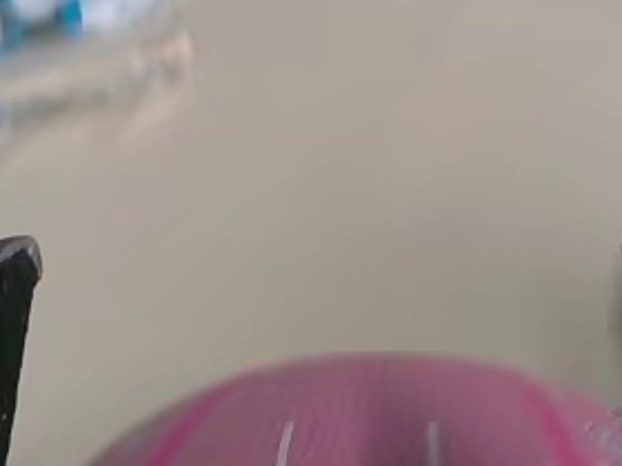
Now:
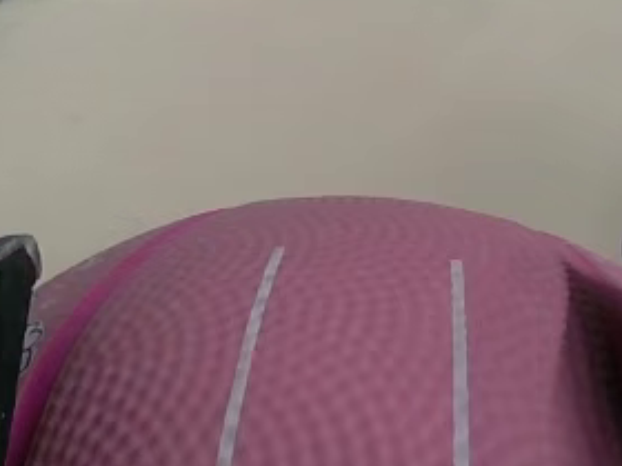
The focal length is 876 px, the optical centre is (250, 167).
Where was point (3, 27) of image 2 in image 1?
out of view
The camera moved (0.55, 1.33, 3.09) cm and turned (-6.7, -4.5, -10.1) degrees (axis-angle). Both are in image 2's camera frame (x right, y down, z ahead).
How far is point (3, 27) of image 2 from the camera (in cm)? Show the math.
In image 1: out of view, so can't triangulate
Depth by eye ≈ 41.5 cm
